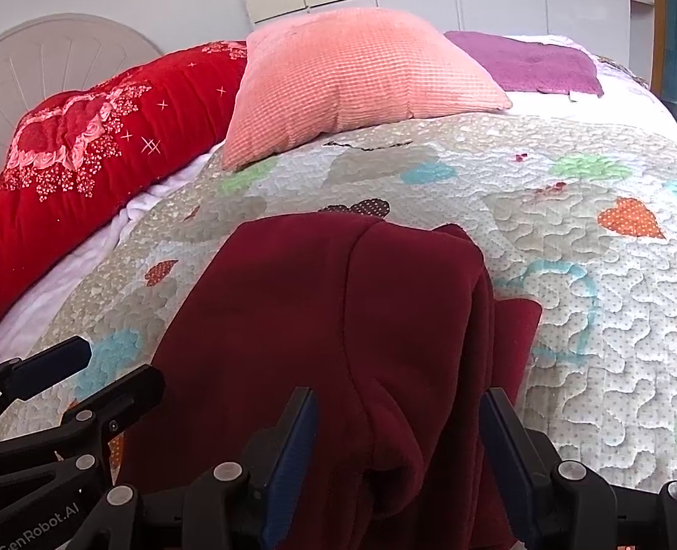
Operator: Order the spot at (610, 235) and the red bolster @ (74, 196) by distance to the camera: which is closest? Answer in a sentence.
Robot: Between the spot at (610, 235) and the red bolster @ (74, 196), the one that comes first in depth is the spot at (610, 235).
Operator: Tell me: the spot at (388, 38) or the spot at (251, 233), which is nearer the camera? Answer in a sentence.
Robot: Of the spot at (251, 233) and the spot at (388, 38), the one nearer the lens is the spot at (251, 233).
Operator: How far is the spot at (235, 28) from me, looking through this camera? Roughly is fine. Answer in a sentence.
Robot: In this image, the depth of the spot at (235, 28) is roughly 191cm.
